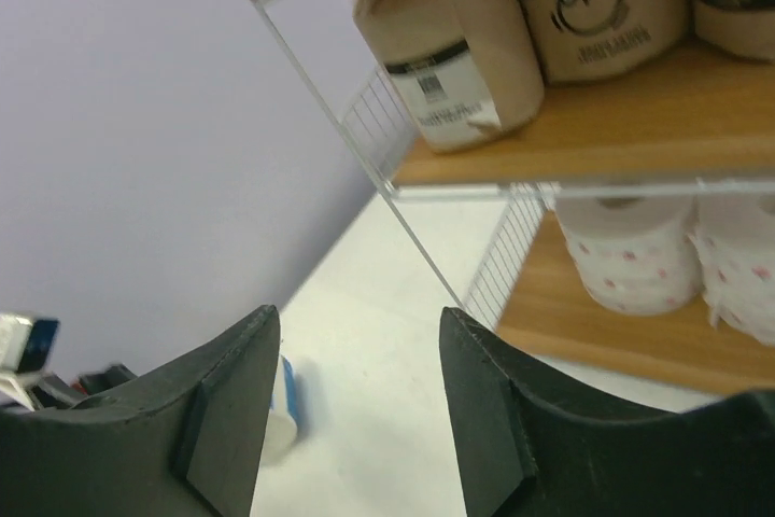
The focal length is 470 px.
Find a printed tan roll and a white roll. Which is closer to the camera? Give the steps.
Printed tan roll: at (452, 47), depth ≈ 28.2 cm
White roll: at (629, 247), depth ≈ 37.5 cm
Comparison: 28.2 < 37.5
Closer: printed tan roll
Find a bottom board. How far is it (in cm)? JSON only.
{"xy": [667, 349], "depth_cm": 40.9}
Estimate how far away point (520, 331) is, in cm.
49.8
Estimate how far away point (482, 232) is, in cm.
63.7
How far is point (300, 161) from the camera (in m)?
0.78
